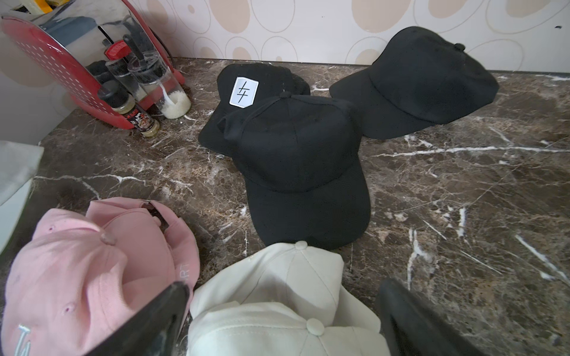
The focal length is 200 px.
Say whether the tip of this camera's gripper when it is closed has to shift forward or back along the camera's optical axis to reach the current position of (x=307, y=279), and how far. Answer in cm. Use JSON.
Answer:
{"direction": "forward", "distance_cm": 10.5}

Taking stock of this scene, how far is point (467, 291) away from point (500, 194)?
0.134m

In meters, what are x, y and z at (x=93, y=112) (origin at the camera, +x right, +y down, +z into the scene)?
(-0.448, -0.140, 0.466)

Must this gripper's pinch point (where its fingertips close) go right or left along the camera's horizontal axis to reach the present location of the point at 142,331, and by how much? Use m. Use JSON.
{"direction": "left", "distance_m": 0.047}

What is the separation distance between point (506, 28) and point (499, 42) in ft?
0.069

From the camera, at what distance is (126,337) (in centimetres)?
6.1

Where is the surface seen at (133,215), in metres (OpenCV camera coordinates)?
(-0.201, 0.048, 0.266)

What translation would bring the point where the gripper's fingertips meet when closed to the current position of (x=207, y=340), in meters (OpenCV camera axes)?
(-0.059, 0.066, 0.057)

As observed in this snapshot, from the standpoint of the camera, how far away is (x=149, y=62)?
36.3 centimetres

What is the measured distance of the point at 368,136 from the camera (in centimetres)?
33.3

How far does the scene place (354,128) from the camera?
0.273 metres

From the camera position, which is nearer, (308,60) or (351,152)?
(351,152)

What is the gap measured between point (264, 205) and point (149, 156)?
0.917 ft

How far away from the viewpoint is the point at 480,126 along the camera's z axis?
31.6 centimetres

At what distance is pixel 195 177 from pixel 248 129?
0.532 feet

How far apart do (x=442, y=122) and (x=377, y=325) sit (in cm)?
29.6

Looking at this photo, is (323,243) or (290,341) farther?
(323,243)

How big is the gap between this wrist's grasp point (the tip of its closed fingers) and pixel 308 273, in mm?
119

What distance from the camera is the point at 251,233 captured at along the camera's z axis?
29.0 cm

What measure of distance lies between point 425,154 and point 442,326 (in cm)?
30.4

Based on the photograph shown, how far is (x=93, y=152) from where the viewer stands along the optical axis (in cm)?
43.3

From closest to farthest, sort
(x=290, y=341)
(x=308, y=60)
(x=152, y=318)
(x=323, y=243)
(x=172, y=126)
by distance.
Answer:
(x=152, y=318)
(x=290, y=341)
(x=323, y=243)
(x=172, y=126)
(x=308, y=60)

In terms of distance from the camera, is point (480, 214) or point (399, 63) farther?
point (399, 63)

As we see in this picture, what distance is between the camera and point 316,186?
0.272 m

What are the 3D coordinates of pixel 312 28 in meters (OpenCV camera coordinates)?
(0.065, -0.317, 0.455)

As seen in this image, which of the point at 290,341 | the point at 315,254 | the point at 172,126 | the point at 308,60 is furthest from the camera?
the point at 308,60

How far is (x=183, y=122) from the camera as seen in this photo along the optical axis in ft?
1.435
